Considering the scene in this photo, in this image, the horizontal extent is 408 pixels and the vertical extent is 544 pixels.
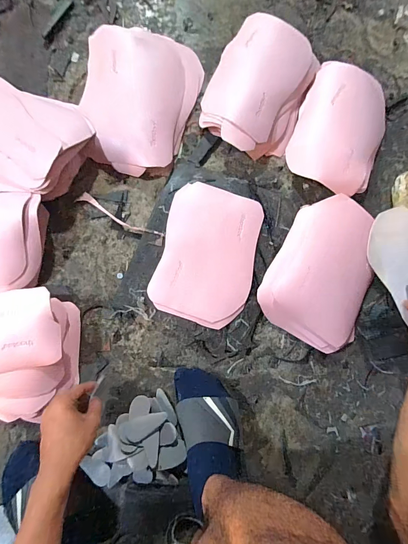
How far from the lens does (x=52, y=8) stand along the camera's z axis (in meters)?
0.588

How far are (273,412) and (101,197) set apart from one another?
53.9 centimetres

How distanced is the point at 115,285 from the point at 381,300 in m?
0.529

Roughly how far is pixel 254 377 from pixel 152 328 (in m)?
0.218

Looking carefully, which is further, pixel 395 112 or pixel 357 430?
pixel 395 112

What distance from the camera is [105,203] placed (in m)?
0.581

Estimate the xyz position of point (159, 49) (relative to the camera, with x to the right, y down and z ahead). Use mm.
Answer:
(-88, -446, 583)

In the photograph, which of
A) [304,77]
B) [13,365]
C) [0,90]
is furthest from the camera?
[304,77]

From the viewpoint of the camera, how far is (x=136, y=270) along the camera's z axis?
0.558 m

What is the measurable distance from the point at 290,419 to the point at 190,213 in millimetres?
441

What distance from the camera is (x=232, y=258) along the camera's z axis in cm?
56.2

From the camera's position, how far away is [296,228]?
0.582 m

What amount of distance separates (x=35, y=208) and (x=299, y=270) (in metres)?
0.487

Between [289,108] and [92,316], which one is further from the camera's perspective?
[289,108]

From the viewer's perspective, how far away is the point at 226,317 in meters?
0.554

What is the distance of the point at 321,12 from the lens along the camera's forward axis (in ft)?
2.218

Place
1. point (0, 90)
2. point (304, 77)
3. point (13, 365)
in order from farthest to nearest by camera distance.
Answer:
point (304, 77)
point (0, 90)
point (13, 365)

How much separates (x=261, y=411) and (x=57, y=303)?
426 millimetres

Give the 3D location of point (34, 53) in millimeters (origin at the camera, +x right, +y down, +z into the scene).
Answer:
(-337, -435, 578)

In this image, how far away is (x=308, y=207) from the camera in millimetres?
592

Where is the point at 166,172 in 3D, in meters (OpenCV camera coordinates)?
(-0.078, -0.207, 0.607)

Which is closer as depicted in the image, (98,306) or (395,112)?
(98,306)

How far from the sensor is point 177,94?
590 mm
